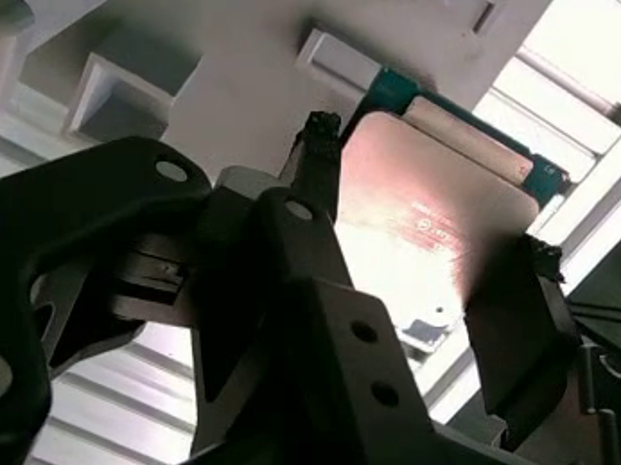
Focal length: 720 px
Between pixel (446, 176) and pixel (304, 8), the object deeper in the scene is pixel (304, 8).
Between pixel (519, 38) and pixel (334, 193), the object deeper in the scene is pixel (519, 38).
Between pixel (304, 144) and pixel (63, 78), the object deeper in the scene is pixel (63, 78).
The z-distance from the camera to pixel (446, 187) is 5.5 inches.
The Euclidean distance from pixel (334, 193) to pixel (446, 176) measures 1.1 inches.
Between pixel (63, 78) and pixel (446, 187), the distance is 8.8 inches.
